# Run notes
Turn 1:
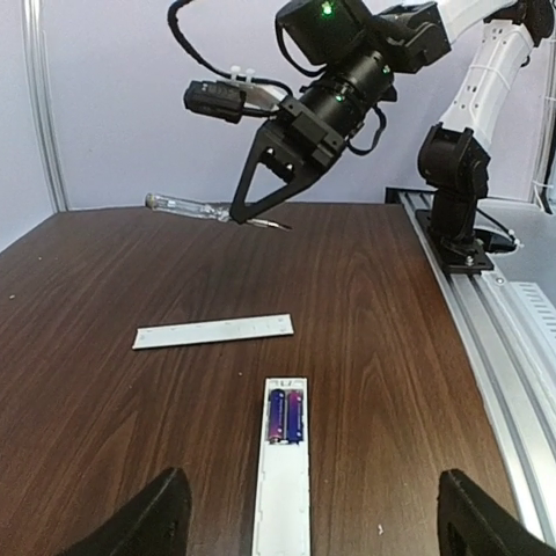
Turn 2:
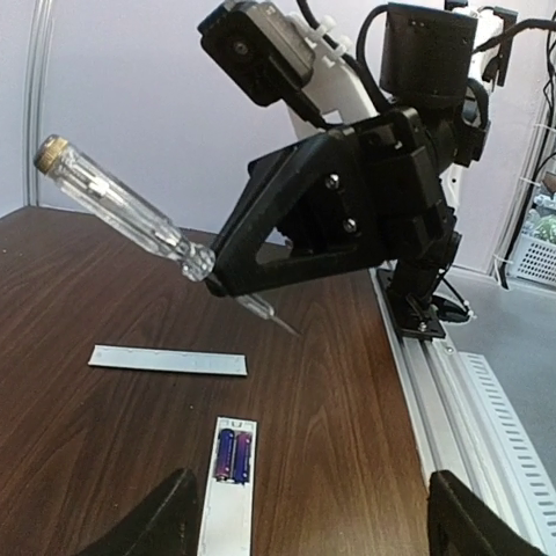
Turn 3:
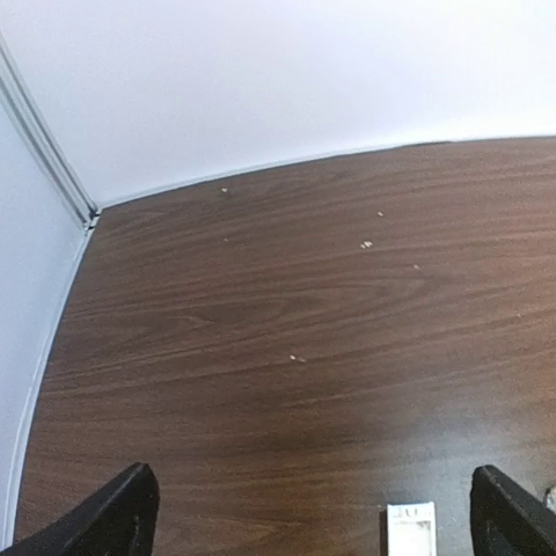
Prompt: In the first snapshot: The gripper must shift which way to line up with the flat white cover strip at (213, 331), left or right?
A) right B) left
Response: B

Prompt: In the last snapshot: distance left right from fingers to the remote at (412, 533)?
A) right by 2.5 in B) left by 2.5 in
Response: A

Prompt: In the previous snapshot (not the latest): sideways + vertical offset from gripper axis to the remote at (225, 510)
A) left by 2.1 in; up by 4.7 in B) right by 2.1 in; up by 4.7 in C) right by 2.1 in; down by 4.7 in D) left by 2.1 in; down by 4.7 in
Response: D

